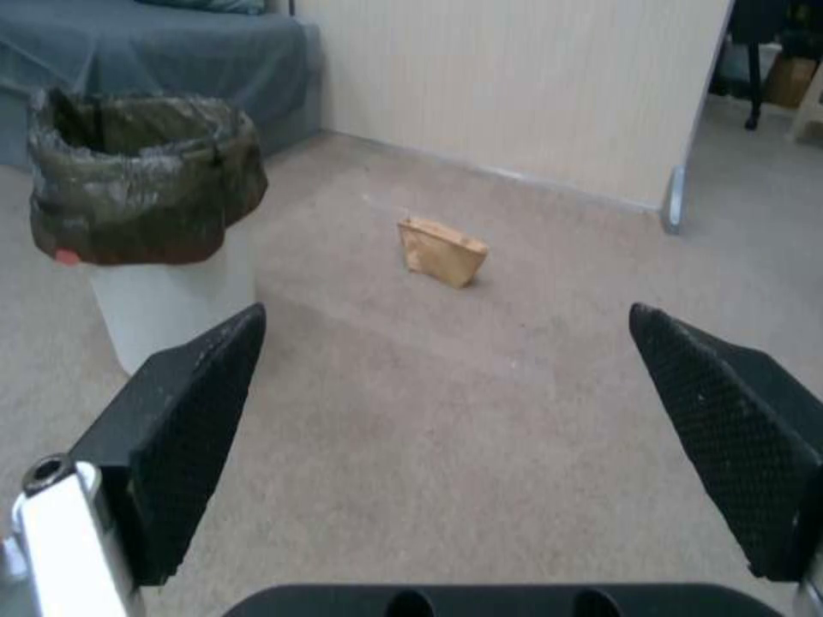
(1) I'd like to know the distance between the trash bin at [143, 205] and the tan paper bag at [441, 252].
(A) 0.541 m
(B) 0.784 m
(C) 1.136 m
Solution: A
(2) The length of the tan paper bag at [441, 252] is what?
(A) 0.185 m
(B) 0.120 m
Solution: A
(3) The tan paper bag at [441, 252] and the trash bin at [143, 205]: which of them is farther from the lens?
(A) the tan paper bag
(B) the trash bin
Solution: A
